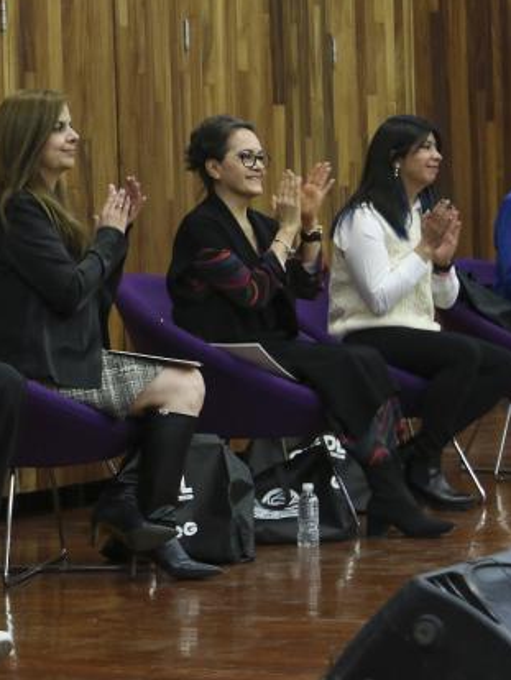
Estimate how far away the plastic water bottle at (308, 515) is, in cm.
594.5
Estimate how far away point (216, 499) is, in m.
5.66
